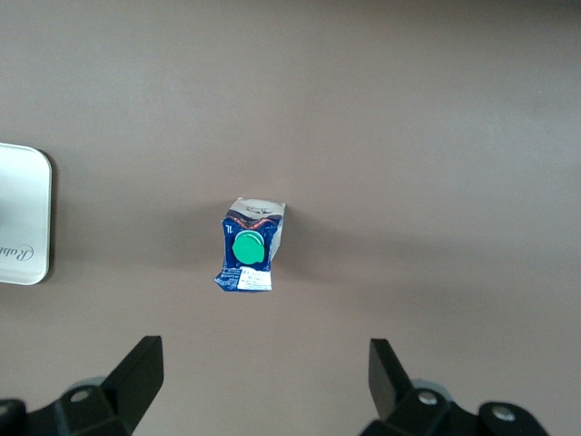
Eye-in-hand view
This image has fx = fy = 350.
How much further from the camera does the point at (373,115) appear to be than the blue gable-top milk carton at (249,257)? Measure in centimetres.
15.5 centimeters.

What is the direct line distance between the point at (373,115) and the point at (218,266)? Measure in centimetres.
34.0 centimeters.

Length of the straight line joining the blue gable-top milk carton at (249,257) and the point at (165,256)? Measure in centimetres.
24.9 centimeters.

